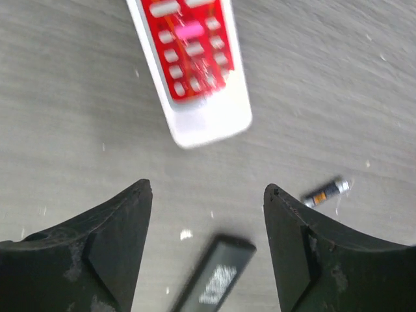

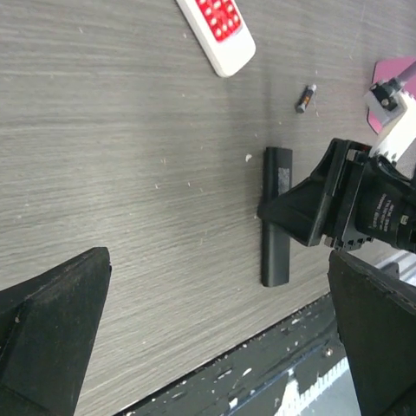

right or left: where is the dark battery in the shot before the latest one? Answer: Right
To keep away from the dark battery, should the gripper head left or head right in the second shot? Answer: Left
